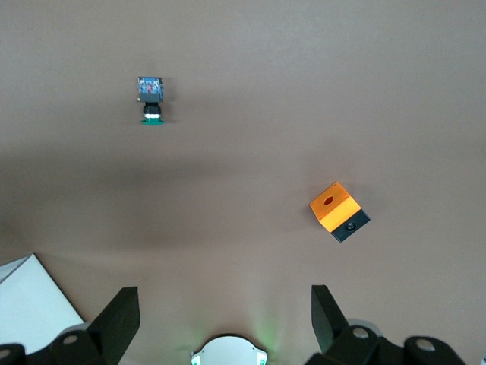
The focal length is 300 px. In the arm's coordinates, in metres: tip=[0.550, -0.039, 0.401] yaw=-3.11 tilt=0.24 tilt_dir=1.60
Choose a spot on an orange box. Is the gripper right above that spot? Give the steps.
Orange box: at (338, 211)
Spot straight below the gripper: (236, 138)
Gap right in the picture ≈ 0.179 m
Gap up in the picture ≈ -0.119 m
Picture right, in the arm's axes = (cos(yaw), sin(yaw)) = (cos(-3.11), sin(-3.11)) = (-1.000, -0.032)
Picture up, in the arm's axes = (-sin(yaw), cos(yaw)) = (0.032, -1.000)
Move = gap right × picture right + gap up × picture up = 0.179 × (-1.000, -0.032) + (-0.119) × (0.032, -1.000) = (-0.183, 0.113) m
New position = tip + move = (0.550, -0.039) + (-0.183, 0.113) = (0.367, 0.074) m
Distance to move = √((-0.183)² + 0.113²) = 0.215 m
Lined up (within 0.02 m)? 0.215 ≥ 0.02, so no
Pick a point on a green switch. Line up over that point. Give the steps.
Green switch: at (153, 99)
Spot straight below the gripper: (236, 138)
Gap right in the picture ≈ -0.138 m
Gap up in the picture ≈ 0.073 m
Picture right, in the arm's axes = (cos(yaw), sin(yaw)) = (cos(-3.11), sin(-3.11)) = (-1.000, -0.032)
Picture up, in the arm's axes = (-sin(yaw), cos(yaw)) = (0.032, -1.000)
Move = gap right × picture right + gap up × picture up = -0.138 × (-1.000, -0.032) + 0.073 × (0.032, -1.000) = (0.140, -0.069) m
New position = tip + move = (0.550, -0.039) + (0.140, -0.069) = (0.690, -0.108) m
Distance to move = √(0.140² + (-0.069)²) = 0.156 m
Already lined up (within 0.02 m)? 0.156 ≥ 0.02, so no
